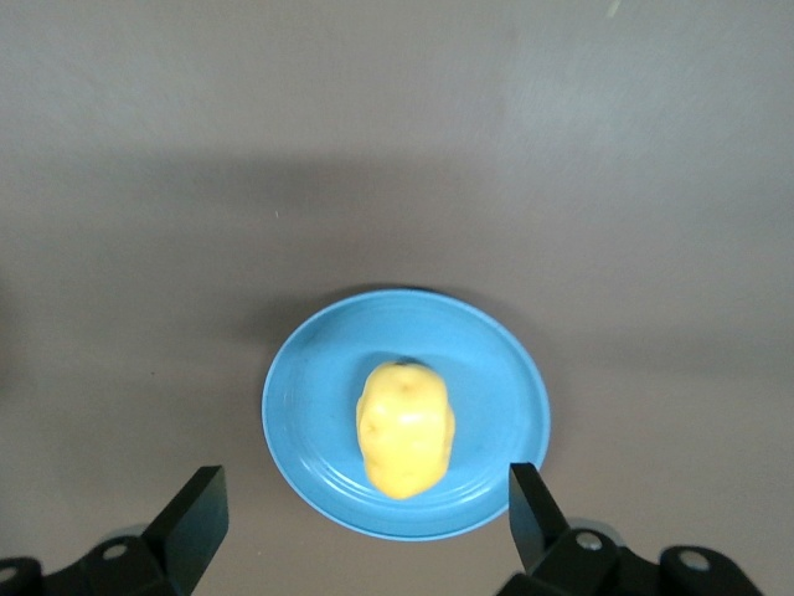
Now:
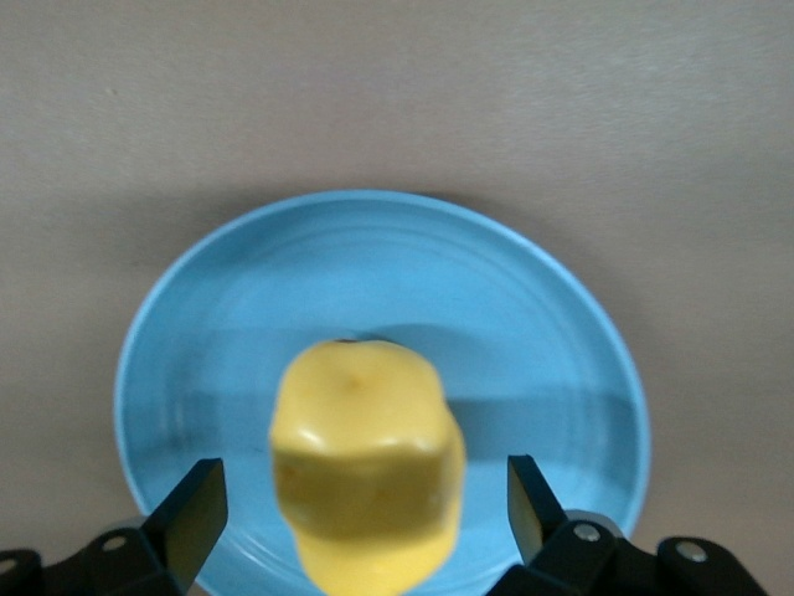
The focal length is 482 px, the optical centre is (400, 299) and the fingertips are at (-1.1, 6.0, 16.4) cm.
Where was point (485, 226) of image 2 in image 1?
[474, 311]
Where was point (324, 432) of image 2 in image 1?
[391, 410]
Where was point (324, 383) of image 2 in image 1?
[390, 386]
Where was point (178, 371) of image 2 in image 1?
[295, 369]
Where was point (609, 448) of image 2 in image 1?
[531, 429]
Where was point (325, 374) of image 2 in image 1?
[391, 382]
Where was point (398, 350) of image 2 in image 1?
[426, 371]
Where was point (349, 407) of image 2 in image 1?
[403, 399]
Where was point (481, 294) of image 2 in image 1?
[468, 341]
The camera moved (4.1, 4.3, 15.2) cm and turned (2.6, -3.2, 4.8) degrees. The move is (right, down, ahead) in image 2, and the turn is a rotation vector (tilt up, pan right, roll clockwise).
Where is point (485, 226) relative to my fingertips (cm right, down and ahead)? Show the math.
Match in image 1: (474, 311)
Lens distortion: small
Corrected for the turn = (474, 311) rotated by (-2.6, 3.2, -4.8) degrees = (504, 326)
Disparity in y = 326 - 226 = 100 px
Pixels from centre = 326 - 299 = 27 px
Depth = (focal length * move down - pixels from centre * move ahead) / disparity = (482 * 4.3 - 27 * 15.2) / 100 = (2072.6 - 410.4) / 100 = 1662.2 / 100 = 16.6 cm
Right of the camera = (x - centre x) * depth / focal length = (485 - 400) * 16.6 / 482 = 2.9 cm
Down from the camera = (y - centre y) * depth / focal length = (226 - 299) * 16.6 / 482 = -2.5 cm
Offset = (right, down, depth) - fingertips = (2.9, -2.5, 16.6) - (-1.1, 6.0, 16.4) = (4.0, -8.5, 0.2) cm
Is that point where the fingertips would close? no
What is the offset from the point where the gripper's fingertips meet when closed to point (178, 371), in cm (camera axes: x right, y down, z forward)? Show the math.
Match in image 1: (295, 369)
Lens distortion: small
Corrected for the turn = (295, 369) rotated by (-2.6, 3.2, -4.8) degrees = (329, 398)
Disparity in x = 329 - 178 = 151 px
Pixels from centre = 329 - 400 = -71 px
Depth = (focal length * move right - pixels from centre * move ahead) / disparity = (482 * 4.1 - (-71) * 15.2) / 151 = (1976.2 - (-1079.2)) / 151 = 3055.4 / 151 = 20.2 cm
Right of the camera = (x - centre x) * depth / focal length = (178 - 400) * 20.2 / 482 = -9.3 cm
Down from the camera = (y - centre y) * depth / focal length = (371 - 299) * 20.2 / 482 = 3.0 cm
Offset = (right, down, depth) - fingertips = (-9.3, 3.0, 20.2) - (-1.1, 6.0, 16.4) = (-8.2, -3.0, 3.8) cm
Is that point where the fingertips would close? no
